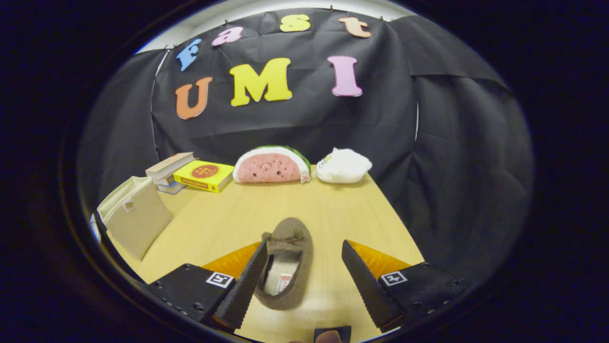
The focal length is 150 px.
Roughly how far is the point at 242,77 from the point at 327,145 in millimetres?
693

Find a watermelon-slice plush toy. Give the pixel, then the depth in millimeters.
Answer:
(271, 166), 550 millimeters

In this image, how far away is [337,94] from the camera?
70.8 cm

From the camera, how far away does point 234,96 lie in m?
0.70

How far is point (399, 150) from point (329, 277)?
87.1 cm

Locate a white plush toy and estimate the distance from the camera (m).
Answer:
(343,166), 0.524 m

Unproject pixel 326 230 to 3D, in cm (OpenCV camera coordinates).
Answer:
(4.0, 15.2, 33.3)

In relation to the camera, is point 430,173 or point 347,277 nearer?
point 347,277

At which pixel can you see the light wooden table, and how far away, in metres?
[228, 214], 0.396 metres

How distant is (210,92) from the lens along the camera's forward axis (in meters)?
0.67

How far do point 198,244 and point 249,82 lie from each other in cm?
89.6

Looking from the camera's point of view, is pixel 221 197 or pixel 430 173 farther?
pixel 430 173

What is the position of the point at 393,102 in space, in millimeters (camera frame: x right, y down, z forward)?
(489, -474, 698)

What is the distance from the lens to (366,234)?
1.010ft

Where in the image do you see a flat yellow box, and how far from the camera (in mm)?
(203, 175), 547 mm

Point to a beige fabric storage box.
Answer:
[135, 216]

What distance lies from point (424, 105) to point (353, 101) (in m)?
0.43

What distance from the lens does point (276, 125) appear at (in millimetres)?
790

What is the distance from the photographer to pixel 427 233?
0.63 metres

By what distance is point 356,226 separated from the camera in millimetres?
336

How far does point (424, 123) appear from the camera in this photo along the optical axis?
0.64m

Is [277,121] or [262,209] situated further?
[277,121]
